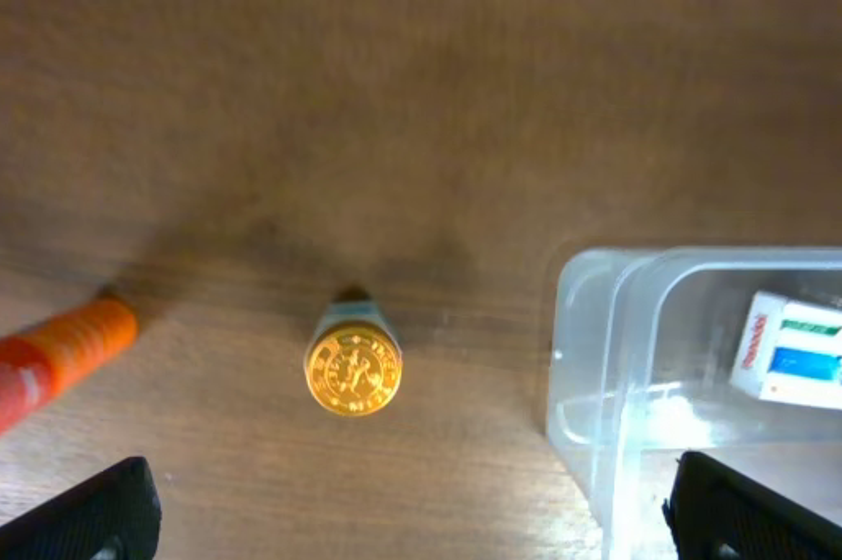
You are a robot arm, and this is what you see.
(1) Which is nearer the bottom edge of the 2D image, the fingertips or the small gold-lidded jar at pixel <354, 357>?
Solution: the fingertips
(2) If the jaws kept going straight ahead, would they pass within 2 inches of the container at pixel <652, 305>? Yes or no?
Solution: no
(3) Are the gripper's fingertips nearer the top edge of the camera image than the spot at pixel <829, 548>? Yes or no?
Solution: yes
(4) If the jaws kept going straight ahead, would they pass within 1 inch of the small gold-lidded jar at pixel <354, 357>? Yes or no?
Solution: no
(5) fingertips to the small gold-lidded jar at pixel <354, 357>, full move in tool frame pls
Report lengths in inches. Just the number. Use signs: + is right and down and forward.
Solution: [-1.0, 1.8, 4.5]
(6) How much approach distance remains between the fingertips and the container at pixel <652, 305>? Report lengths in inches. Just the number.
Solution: 3.2
